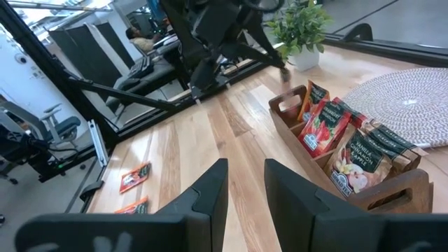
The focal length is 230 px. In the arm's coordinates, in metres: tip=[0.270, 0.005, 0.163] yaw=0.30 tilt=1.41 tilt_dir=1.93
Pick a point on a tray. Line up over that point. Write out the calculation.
Tray: pixel (409, 185)
Going straight down, the gripper lands: below the image
Gap right in the image: about 0.110 m
Gap up in the image: about 0.056 m
Image right, in the arm's axes = (cos(yaw), sin(yaw)) = (cos(0.30), sin(0.30)) = (0.955, 0.296)
Image up, in the arm's axes = (-sin(yaw), cos(yaw)) = (-0.296, 0.955)
Move = gap right * image right + gap up * image up = 0.110 * (0.955, 0.296) + 0.056 * (-0.296, 0.955) = (0.088, 0.086) m
Goal = tip + move = (0.270, 0.005) + (0.088, 0.086) = (0.358, 0.091) m
Distance to move = sqrt(0.088^2 + 0.086^2) = 0.123 m
Lined up before moving (within 0.02 m)? 0.123 >= 0.02, so no
